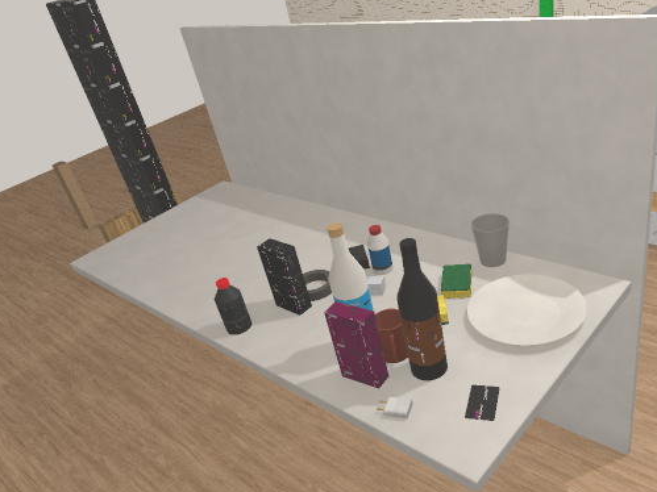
The spot at <202, 276> is how far from the camera?
A: 0.8 meters
B: 1.7 meters
B
At what distance from the camera does the plate at <527, 309> appear?
A: 1.3 meters
B: 0.7 meters
C: 0.4 meters
D: 2.4 meters
A
Give me the depth of the plug at <396, 407>.
A: 1.7 meters
B: 0.5 meters
C: 0.7 meters
D: 1.1 meters
D
What's the distance to the cup at <491, 241> from the camera position?
A: 0.7 meters
B: 1.4 meters
B
please estimate depth for the bottle at <232, 308>
A: 1.4 meters
B: 0.9 meters
A
